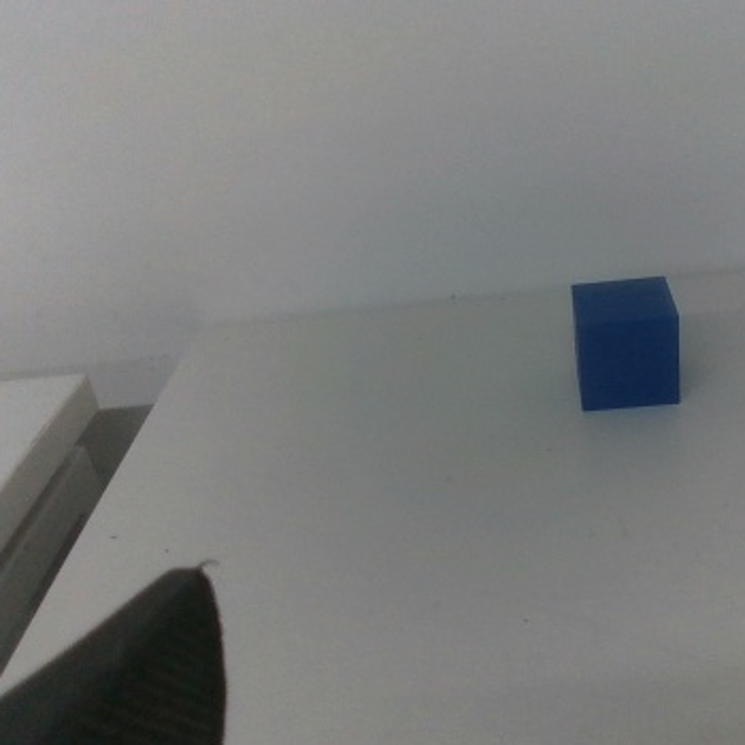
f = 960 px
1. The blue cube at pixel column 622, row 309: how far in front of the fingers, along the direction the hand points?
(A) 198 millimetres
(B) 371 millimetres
B
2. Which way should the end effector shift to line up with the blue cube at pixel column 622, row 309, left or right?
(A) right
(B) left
A
